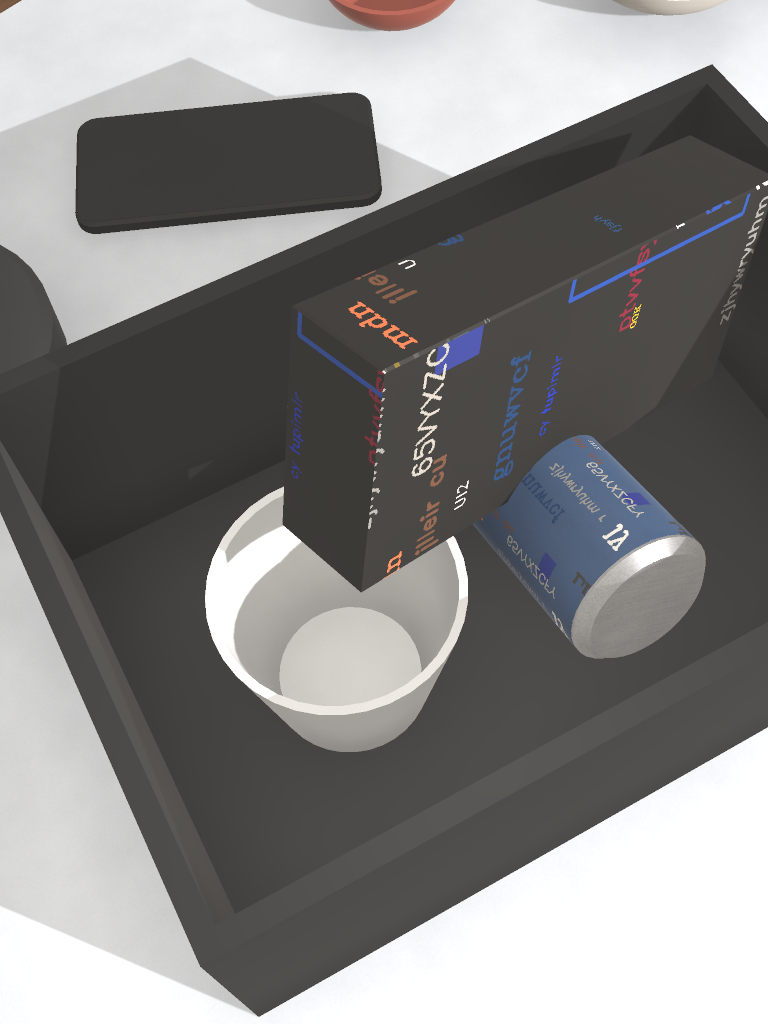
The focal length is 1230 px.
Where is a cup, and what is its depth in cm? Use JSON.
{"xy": [331, 631], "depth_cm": 47.8}
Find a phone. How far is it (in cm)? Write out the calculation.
Position in the image: (226, 163)
Endpoints: (76, 178), (376, 147)
Span in pixels = sqrt((376 - 76)**2 + (178 - 147)**2) = 302 px
Actual span ~ 14.5 cm
Depth = focal length * actual span / span in pixels = 1230 * 14.5 / 302 = 59.1 cm
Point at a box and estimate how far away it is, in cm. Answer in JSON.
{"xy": [508, 351], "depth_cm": 36.1}
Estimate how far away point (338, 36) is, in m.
0.64
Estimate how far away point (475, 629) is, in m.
0.48
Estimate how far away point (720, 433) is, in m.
0.52
